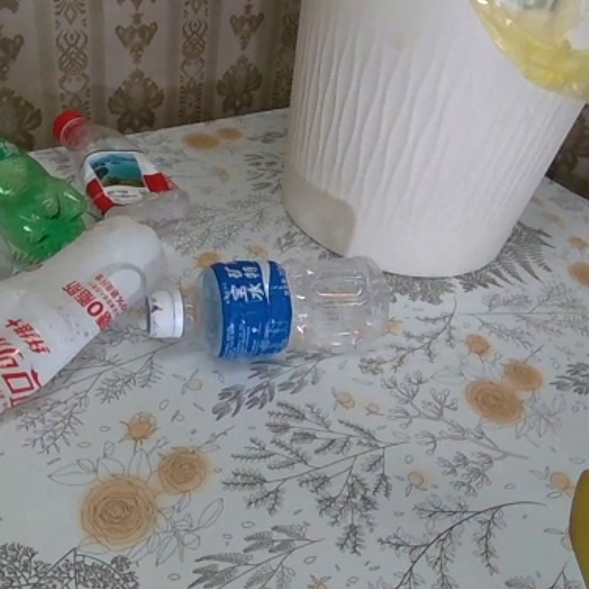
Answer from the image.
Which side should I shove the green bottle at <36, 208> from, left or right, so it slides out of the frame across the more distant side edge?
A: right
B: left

B: left

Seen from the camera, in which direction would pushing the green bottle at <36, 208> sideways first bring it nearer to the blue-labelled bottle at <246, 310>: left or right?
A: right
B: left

A: right

